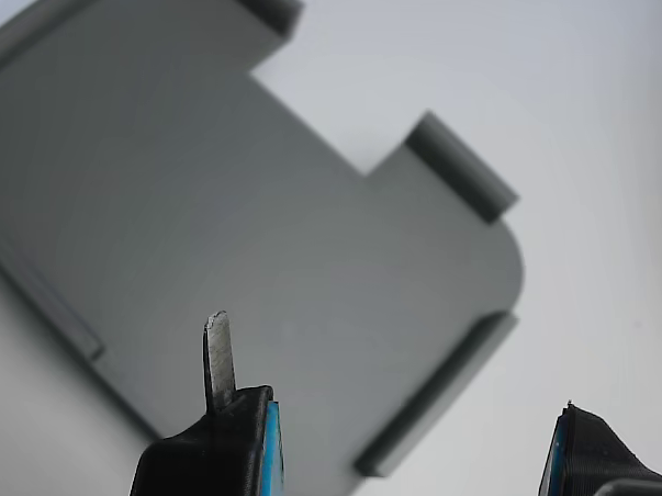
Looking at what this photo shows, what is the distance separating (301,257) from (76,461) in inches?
5.26

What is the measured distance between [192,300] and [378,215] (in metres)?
0.09

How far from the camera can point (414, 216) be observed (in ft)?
1.07

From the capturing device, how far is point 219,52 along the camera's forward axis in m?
0.33

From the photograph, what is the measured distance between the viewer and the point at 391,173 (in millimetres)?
330

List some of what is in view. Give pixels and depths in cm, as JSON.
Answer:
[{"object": "holder", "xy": [285, 236], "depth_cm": 30.8}]

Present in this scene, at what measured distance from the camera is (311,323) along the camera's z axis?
29.8 centimetres

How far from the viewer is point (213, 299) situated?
292 mm

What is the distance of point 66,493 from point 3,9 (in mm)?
255

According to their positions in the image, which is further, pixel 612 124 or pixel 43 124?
pixel 612 124

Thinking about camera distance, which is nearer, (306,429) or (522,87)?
(306,429)

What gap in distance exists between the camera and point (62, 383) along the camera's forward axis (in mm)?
310

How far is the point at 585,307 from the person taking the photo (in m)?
0.39

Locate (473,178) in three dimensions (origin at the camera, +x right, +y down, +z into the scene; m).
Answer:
(0.062, -0.030, 0.325)

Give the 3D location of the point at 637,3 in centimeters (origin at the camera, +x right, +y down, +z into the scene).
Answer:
(22.7, -18.4, 49.0)

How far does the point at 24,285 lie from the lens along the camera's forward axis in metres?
0.26

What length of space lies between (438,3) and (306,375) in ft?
0.84
